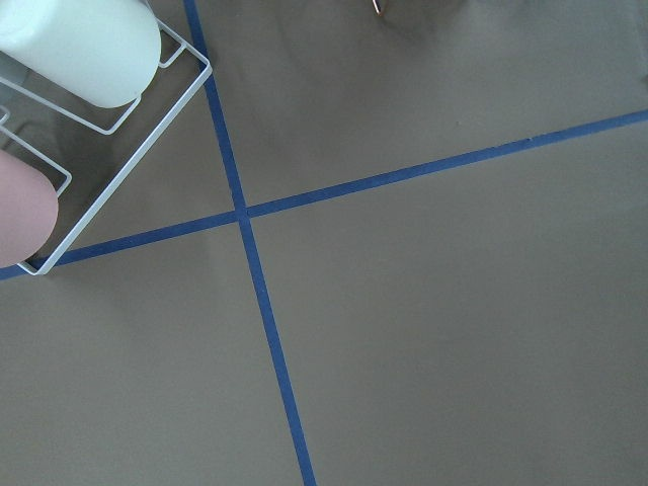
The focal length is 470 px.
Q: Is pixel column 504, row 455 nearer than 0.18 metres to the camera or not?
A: Nope
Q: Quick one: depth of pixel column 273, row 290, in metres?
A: ~0.407 metres
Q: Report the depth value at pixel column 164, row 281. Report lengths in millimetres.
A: ~401 millimetres
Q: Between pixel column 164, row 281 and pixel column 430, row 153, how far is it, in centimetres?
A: ~25.9 centimetres
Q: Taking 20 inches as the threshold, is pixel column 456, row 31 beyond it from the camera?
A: Nope
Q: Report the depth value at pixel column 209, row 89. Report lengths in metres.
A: ~0.409 metres
